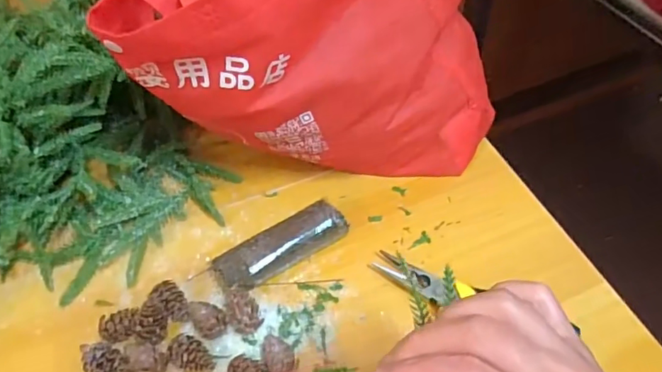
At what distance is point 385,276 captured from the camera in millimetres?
422

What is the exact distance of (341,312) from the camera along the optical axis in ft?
1.33

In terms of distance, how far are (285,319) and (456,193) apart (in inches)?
7.73

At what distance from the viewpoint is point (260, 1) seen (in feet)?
1.05

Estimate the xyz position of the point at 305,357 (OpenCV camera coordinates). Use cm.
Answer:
(-1.9, 12.8, 38.3)

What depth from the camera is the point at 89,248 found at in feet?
1.46

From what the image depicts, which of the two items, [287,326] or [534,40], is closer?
[287,326]

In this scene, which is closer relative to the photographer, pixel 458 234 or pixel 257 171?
pixel 458 234

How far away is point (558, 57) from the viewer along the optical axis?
2.312 feet

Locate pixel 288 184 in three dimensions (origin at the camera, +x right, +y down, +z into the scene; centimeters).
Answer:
(-4.0, -0.1, 49.2)

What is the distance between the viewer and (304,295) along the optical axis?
416 millimetres

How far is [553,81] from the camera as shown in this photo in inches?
28.80

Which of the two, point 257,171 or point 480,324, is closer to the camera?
point 480,324

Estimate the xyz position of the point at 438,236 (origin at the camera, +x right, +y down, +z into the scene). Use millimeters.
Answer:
(95, 44, 448)

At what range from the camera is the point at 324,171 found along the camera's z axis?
49.9cm

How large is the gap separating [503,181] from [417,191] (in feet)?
0.28

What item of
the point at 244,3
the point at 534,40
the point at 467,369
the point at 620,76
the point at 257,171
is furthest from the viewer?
the point at 534,40

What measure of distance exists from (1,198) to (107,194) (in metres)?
0.08

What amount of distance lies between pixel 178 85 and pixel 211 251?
15.2 centimetres

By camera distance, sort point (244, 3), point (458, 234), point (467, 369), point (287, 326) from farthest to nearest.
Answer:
point (458, 234) → point (287, 326) → point (244, 3) → point (467, 369)

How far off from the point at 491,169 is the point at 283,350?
26.5 cm

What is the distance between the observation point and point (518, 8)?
744 millimetres

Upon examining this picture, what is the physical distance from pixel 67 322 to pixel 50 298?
0.100 ft
